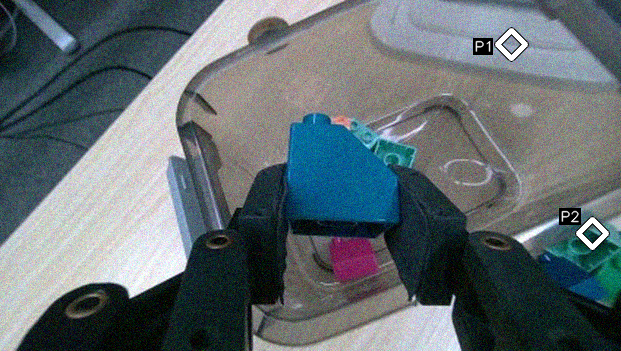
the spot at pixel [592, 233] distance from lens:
8.9 inches
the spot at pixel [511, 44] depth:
11.7 inches
